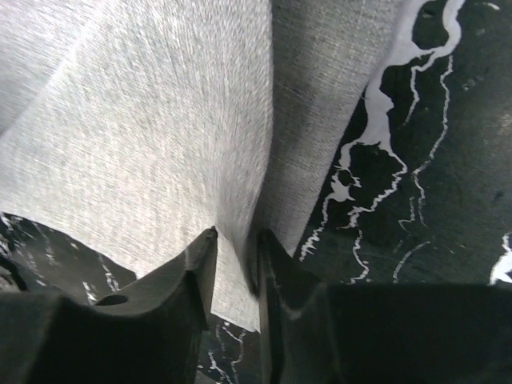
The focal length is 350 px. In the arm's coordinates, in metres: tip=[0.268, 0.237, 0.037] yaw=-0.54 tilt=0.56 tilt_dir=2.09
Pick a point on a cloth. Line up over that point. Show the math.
Cloth: at (154, 111)
Where the gripper would land: (242, 226)
Error right in the picture ≈ -0.049 m
Error up in the picture ≈ 0.042 m
Picture right, in the arm's axes = (cos(yaw), sin(yaw)) = (cos(-0.54), sin(-0.54)) = (0.858, -0.514)
Picture up, in the arm's axes = (-sin(yaw), cos(yaw)) = (0.514, 0.858)
Move = error right · picture right + error up · picture up = -0.049 · (0.858, -0.514) + 0.042 · (0.514, 0.858) = (-0.020, 0.061) m
New position = tip + move = (0.268, 0.237) + (-0.020, 0.061) = (0.248, 0.298) m
Distance to move = √((-0.020)² + 0.061²) = 0.064 m
Lined up before moving (within 0.02 m)? 0.064 ≥ 0.02, so no
